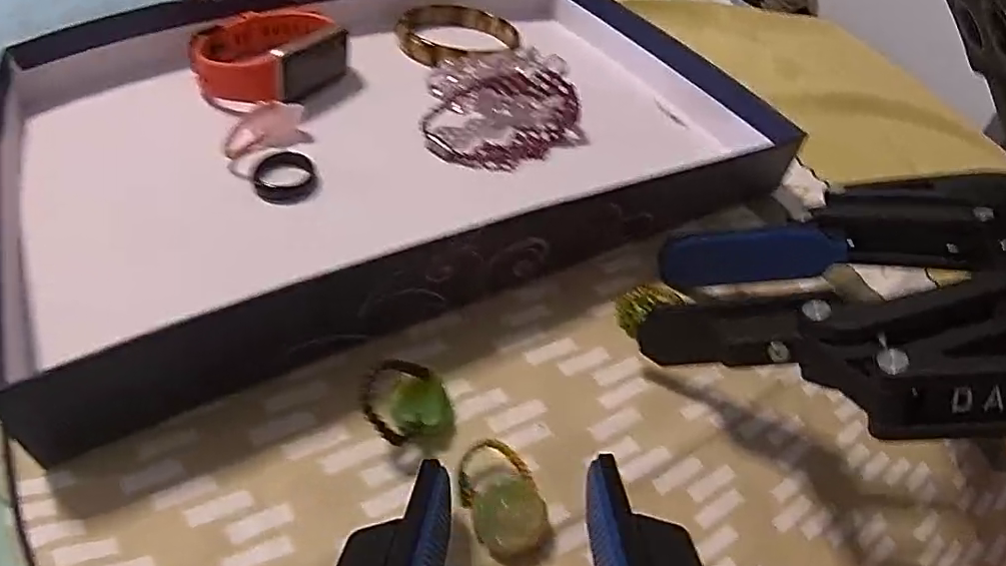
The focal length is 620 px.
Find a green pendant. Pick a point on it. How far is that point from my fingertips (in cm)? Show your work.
Where the fingertips would meet: pixel (517, 480), depth ≈ 13.1 cm
Green pendant: pixel (508, 507), depth ≈ 12.9 cm
Forward = object depth − fingertip depth = 12.9 − 13.1 = -0.2 cm
Right of the fingertips ≈ -0.2 cm
Down from the fingertips ≈ 0.6 cm
Straight-line distance = √(forward² + right² + down²) = √((-0.2)² + (-0.2)² + 0.6²) = 0.7 cm
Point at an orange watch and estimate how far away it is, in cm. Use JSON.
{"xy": [279, 55], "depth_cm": 19.7}
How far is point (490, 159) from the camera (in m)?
0.22
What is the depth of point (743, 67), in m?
0.36
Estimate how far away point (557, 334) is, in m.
0.17
